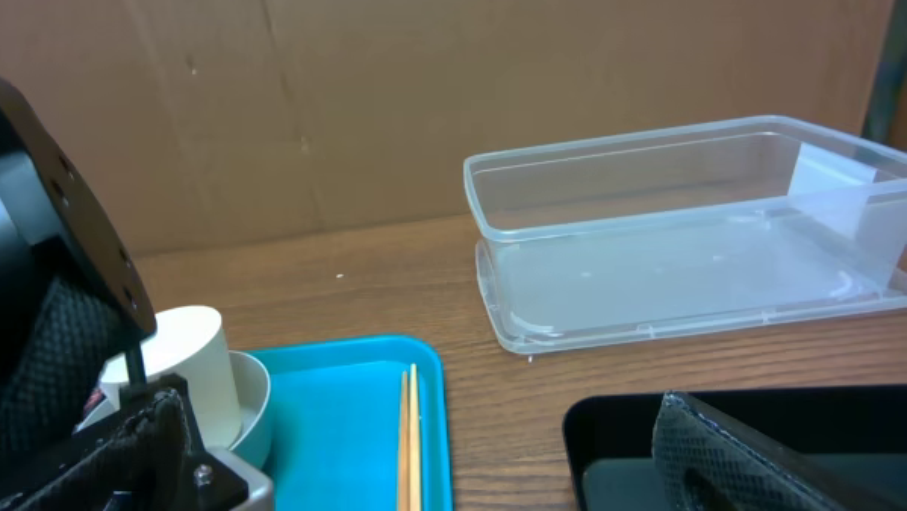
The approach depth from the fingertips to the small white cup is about 17.4 cm.
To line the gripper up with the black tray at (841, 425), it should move 22.1 cm to the right and 12.5 cm down.
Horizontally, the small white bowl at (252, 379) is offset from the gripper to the left.
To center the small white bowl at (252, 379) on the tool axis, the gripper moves 11.4 cm to the left and 15.6 cm down.
